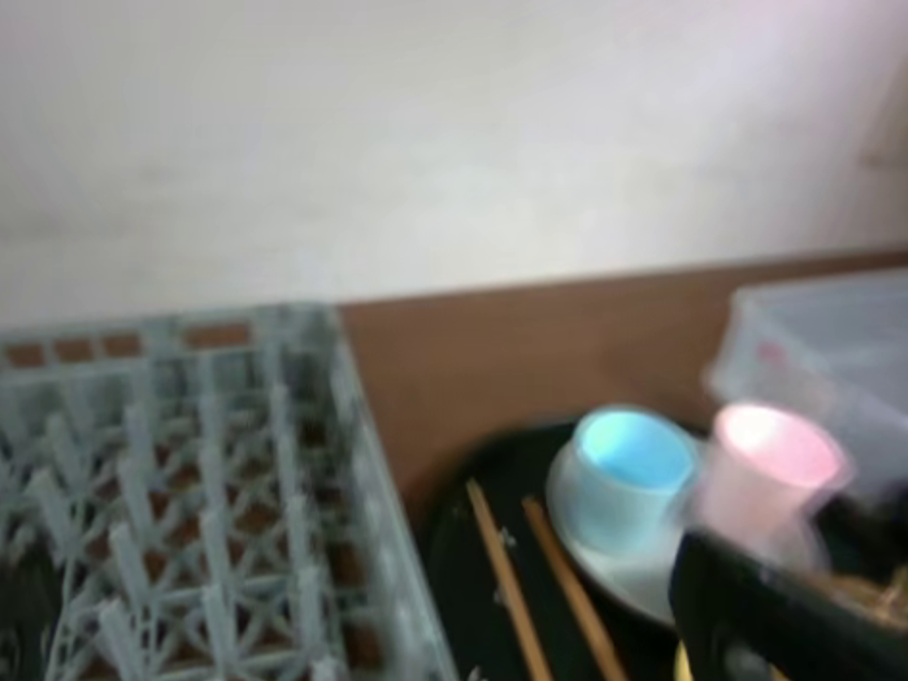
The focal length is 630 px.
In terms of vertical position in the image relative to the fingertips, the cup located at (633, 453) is further up.
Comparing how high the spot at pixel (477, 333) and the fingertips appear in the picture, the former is higher.
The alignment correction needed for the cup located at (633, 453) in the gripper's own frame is 199 mm to the right and 206 mm down.
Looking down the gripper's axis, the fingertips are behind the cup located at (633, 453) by 316 mm.
